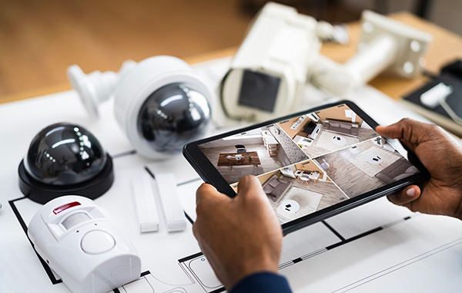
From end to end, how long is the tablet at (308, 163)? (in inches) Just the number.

8.6

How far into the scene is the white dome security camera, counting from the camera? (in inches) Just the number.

27.8

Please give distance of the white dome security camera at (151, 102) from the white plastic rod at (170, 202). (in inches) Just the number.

4.1

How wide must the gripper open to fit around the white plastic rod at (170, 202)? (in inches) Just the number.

0.7

